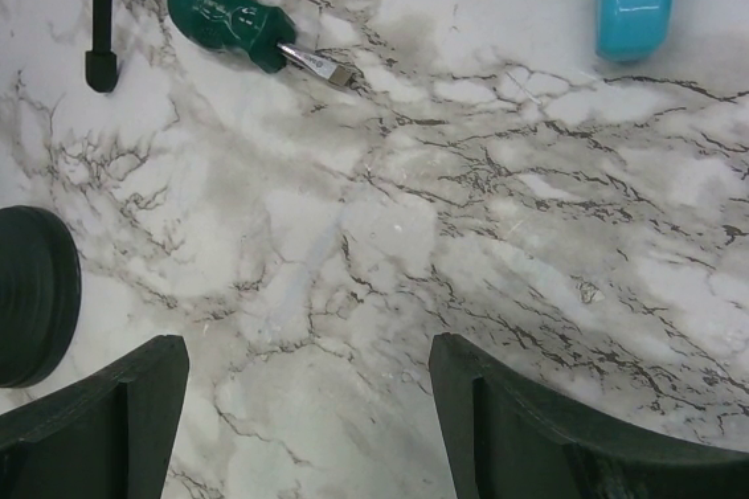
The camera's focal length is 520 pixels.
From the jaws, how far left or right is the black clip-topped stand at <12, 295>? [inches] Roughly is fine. 7 inches to the left
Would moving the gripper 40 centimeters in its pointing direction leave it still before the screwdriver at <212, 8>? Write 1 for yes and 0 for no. 0
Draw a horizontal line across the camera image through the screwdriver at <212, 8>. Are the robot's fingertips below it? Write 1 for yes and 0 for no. 1
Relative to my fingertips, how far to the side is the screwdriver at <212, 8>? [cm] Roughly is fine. 4 centimeters to the left
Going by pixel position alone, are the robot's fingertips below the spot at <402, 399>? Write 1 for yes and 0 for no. 0
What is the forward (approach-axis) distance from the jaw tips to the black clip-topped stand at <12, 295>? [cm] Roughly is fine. ~10 centimeters
